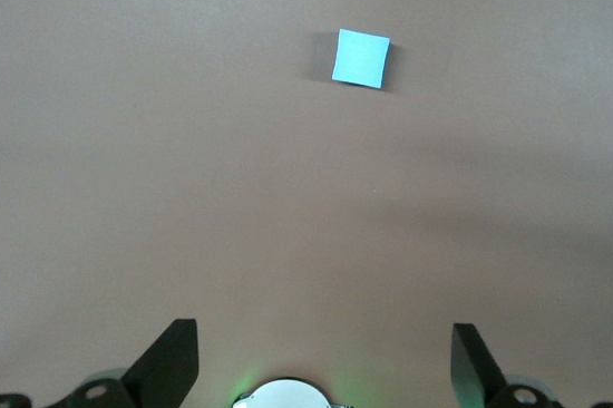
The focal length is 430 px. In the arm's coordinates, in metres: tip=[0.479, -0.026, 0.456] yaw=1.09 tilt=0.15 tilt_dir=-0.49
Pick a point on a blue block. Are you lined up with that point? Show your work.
Blue block: at (362, 57)
Where the gripper would land: (344, 153)
Gap right in the image ≈ 0.026 m
Gap up in the image ≈ 0.127 m
Image right, in the arm's axes = (cos(yaw), sin(yaw)) = (cos(1.09), sin(1.09)) = (0.462, 0.887)
Image up, in the arm's axes = (-sin(yaw), cos(yaw)) = (-0.887, 0.462)
Move = gap right · image right + gap up · image up = 0.026 · (0.462, 0.887) + 0.127 · (-0.887, 0.462) = (-0.101, 0.082) m
Goal = tip + move = (0.479, -0.026) + (-0.101, 0.082) = (0.378, 0.056) m
Distance to move = √((-0.101)² + 0.082²) = 0.130 m
Lined up (within 0.02 m)? 0.130 ≥ 0.02, so no
